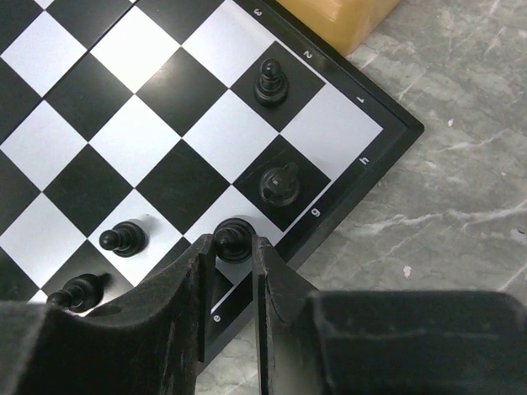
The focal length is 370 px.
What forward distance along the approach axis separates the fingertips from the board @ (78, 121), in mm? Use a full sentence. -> The along-axis distance from the fingertips to the board @ (78, 121) works out to 57 millimetres.
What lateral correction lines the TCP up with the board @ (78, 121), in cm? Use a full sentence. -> The arm's lateral step to align the jaws with the board @ (78, 121) is 7.4 centimetres left.
